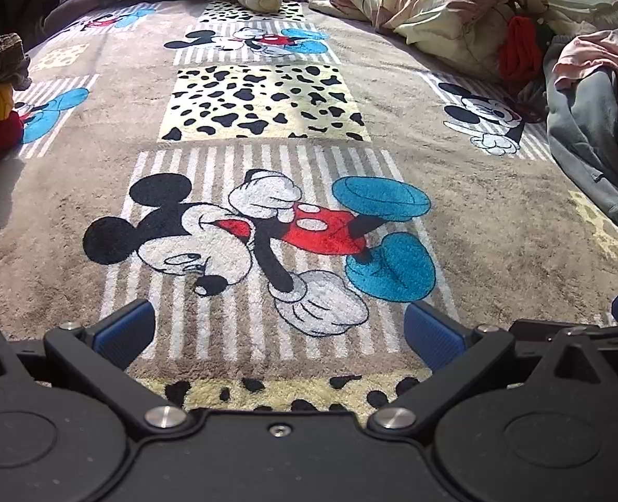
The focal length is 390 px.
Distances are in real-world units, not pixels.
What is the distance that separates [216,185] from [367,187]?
175mm

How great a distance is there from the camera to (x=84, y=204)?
1.268ft

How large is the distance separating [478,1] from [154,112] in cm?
66.1

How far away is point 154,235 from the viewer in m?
0.37

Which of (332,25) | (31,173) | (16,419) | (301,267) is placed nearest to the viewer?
(16,419)

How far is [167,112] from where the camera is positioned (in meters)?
0.53

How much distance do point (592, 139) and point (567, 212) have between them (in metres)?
0.16

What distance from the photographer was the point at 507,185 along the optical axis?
0.48 metres

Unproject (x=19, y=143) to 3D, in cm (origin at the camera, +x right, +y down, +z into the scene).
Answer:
(-44.7, -15.7, 45.5)

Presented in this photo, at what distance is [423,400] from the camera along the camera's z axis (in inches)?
2.73

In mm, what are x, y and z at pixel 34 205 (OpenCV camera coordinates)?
(-331, -48, 377)

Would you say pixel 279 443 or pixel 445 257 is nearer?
pixel 279 443

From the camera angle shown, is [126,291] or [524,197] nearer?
[126,291]

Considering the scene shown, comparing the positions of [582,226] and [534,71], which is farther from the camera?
[534,71]

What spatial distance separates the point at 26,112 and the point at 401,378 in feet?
2.33

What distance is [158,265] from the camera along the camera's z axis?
347mm

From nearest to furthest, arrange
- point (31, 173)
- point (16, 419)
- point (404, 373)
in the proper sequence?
point (16, 419) < point (404, 373) < point (31, 173)

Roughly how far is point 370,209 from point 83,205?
327 millimetres

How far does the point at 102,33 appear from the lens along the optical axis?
797mm

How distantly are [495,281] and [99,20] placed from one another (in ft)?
3.94

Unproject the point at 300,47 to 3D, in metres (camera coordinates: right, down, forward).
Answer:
(-0.012, -0.426, 0.729)

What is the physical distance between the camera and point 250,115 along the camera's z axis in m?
0.53

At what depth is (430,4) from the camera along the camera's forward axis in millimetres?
660
